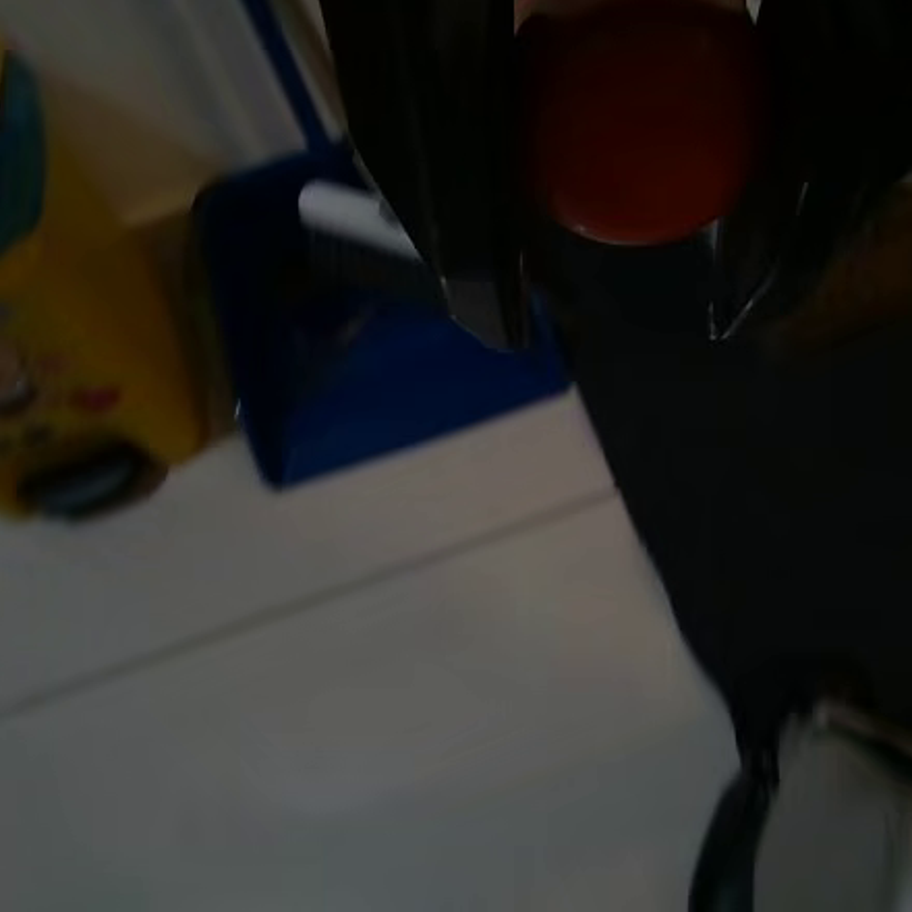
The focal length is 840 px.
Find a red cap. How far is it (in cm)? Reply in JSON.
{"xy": [641, 83], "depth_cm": 7.3}
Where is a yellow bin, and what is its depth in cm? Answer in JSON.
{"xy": [38, 378], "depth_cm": 51.4}
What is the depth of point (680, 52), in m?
0.07
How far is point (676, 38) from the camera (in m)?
0.07
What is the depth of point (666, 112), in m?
0.07
